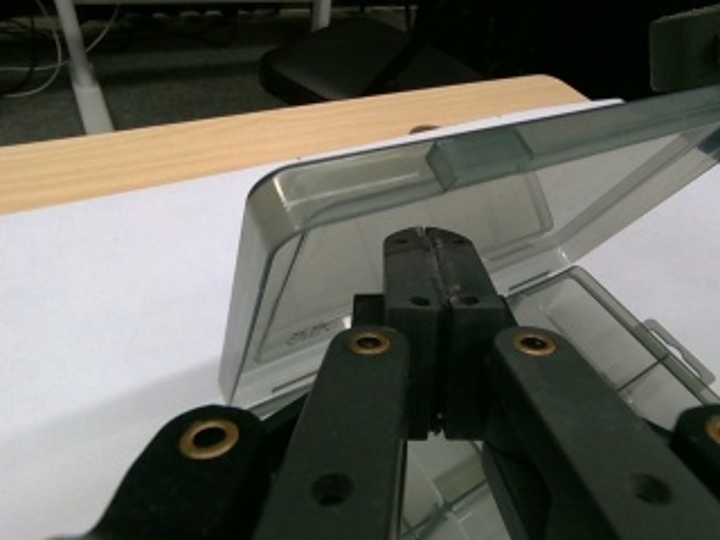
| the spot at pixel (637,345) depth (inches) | 9.4 |
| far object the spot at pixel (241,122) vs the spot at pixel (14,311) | spot at pixel (241,122) |
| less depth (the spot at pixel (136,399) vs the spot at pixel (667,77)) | spot at pixel (667,77) |
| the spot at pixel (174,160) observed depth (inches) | 14.7 |
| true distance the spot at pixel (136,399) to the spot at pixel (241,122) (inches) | 10.6 |
